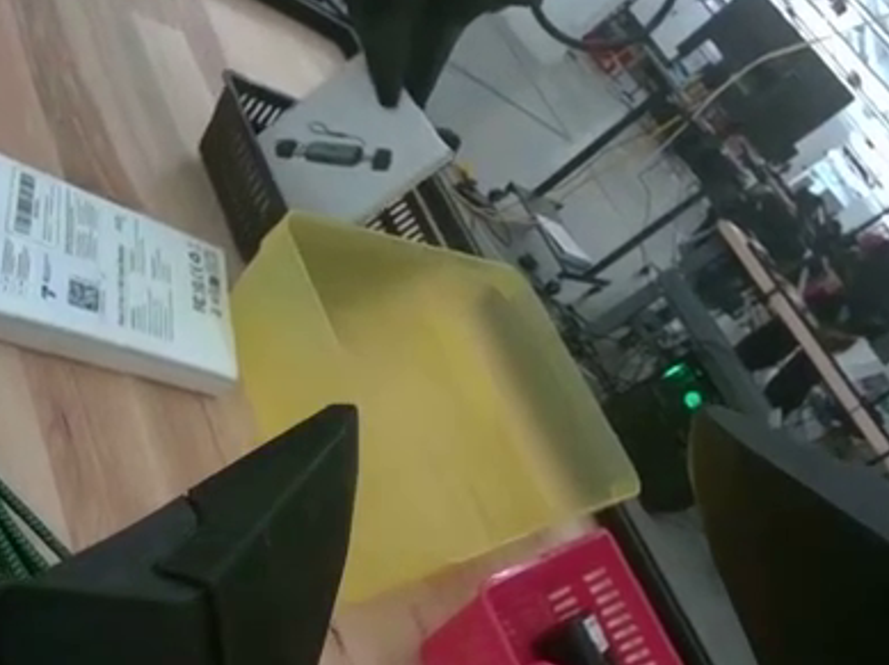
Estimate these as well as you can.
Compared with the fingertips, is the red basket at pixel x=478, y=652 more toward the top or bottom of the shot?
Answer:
Bottom.
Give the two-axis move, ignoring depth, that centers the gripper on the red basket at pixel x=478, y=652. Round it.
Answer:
Left by 0 cm and down by 20 cm.
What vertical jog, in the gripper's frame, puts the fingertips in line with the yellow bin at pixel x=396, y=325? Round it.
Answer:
Down by 14 cm.
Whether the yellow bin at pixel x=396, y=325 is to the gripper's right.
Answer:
Nope.
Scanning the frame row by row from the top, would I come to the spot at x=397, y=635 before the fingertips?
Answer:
Nope.
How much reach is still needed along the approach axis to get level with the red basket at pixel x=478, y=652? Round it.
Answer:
15 cm.
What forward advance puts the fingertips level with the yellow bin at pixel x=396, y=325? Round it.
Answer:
37 cm.
